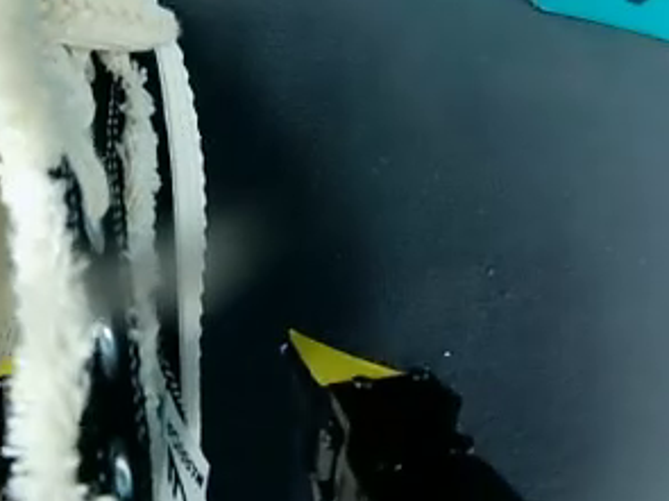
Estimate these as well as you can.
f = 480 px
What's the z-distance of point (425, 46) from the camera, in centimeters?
approx. 16.8 centimeters
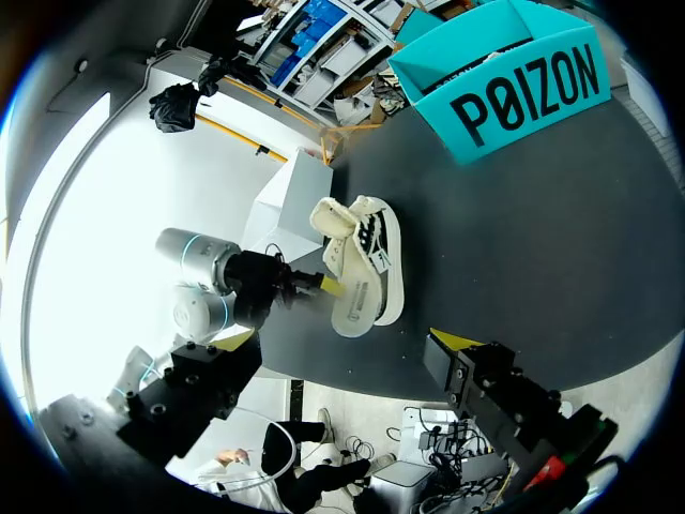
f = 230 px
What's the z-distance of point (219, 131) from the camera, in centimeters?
approx. 173.5 centimeters
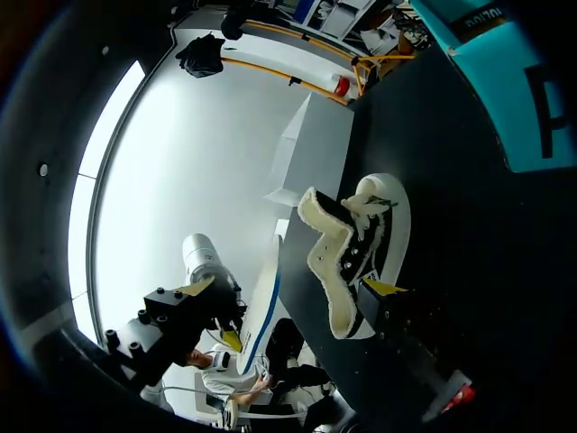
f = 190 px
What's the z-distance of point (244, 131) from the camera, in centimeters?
approx. 159.8 centimeters
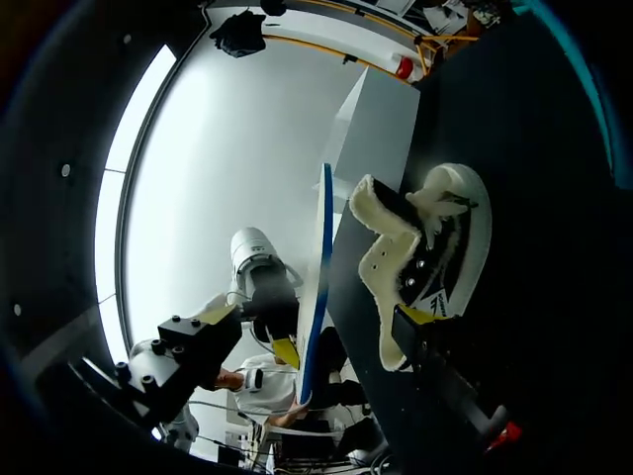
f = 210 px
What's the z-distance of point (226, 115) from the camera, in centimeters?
approx. 139.6 centimeters
